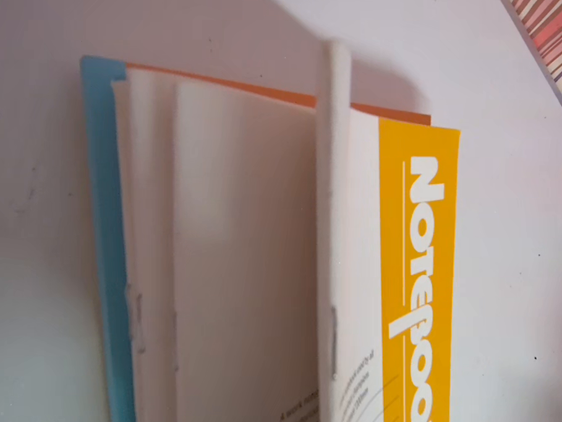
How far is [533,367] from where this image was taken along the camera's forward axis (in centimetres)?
33.2

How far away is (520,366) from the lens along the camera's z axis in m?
0.31

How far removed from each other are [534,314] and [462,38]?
0.23m

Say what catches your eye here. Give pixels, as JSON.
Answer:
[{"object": "white lined pages", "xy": [242, 267]}]

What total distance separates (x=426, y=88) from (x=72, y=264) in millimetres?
180

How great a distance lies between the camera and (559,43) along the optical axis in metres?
0.34

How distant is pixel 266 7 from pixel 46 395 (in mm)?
131

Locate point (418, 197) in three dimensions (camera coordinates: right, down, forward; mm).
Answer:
(55, -5, 161)

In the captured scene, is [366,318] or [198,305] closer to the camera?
[198,305]

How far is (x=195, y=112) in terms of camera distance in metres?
0.09

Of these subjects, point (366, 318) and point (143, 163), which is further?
point (366, 318)

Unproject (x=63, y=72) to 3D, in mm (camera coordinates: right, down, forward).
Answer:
(-54, -32, 114)

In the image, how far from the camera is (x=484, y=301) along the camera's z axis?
26.7 centimetres

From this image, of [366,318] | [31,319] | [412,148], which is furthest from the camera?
[412,148]

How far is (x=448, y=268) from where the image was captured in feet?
0.60

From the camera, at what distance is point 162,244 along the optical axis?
90 millimetres

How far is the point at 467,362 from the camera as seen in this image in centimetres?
25.5
